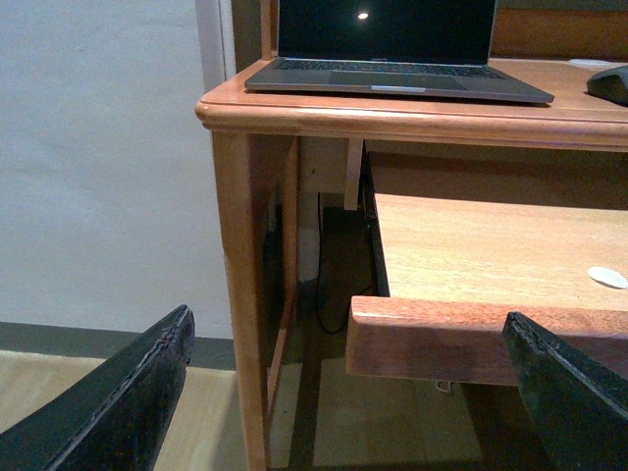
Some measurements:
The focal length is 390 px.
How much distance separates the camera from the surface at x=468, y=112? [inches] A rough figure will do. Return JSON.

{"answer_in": 14}

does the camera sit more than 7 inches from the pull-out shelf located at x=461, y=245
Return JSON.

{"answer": true}

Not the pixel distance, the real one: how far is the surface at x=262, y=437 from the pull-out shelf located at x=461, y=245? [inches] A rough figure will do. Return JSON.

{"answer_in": 20}

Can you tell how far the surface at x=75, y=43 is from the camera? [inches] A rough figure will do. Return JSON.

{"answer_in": 23}

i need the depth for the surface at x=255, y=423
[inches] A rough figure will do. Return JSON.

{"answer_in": 25}

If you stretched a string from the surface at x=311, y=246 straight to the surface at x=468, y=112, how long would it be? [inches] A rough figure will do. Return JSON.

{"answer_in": 30}

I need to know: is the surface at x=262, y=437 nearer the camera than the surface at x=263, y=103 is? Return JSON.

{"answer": false}

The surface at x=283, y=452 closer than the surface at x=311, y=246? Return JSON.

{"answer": true}

